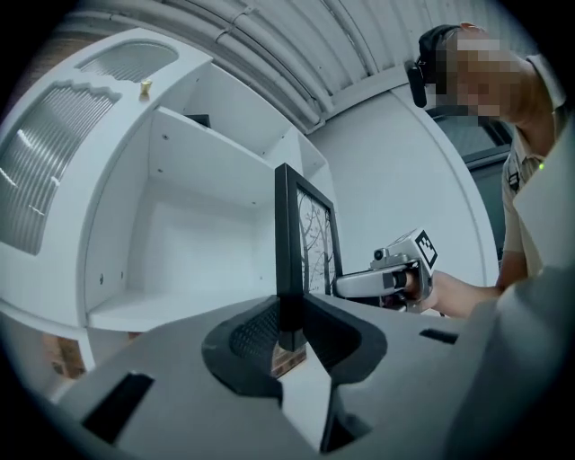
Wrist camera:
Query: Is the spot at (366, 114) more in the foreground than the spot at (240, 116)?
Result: No.
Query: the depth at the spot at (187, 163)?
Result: 26.1 cm.
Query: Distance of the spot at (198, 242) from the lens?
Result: 34.7 cm.
